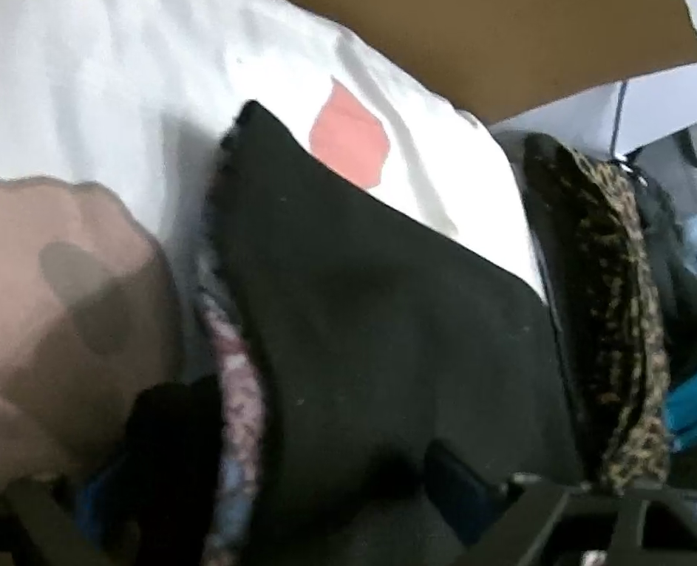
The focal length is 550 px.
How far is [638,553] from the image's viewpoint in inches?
2.54

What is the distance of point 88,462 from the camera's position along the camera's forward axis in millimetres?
120

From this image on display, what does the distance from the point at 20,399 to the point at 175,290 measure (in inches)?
2.42

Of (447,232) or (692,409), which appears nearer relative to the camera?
(447,232)

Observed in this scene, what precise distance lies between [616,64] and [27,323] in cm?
40.0

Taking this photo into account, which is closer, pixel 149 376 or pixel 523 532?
pixel 523 532

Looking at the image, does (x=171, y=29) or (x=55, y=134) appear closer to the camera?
(x=55, y=134)

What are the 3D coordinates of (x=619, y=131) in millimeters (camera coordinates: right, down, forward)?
(283, -159, 502)

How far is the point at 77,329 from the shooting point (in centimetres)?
13.3

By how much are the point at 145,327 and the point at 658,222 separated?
64.0 centimetres

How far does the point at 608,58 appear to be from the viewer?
0.342 meters

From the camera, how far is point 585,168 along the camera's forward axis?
0.408 meters

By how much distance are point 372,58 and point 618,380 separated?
0.280 m

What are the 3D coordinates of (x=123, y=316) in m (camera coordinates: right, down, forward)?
(-0.064, 0.009, 0.146)

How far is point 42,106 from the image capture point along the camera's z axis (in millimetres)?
146

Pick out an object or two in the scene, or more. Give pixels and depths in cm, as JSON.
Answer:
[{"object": "white bedcover", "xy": [11, 45], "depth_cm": 14.3}, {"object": "black garment", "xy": [388, 333], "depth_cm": 18.2}, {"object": "leopard-print garment", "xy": [617, 304], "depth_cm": 37.2}]

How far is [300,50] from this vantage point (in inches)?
10.68

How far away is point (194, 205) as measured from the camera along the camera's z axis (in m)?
0.182
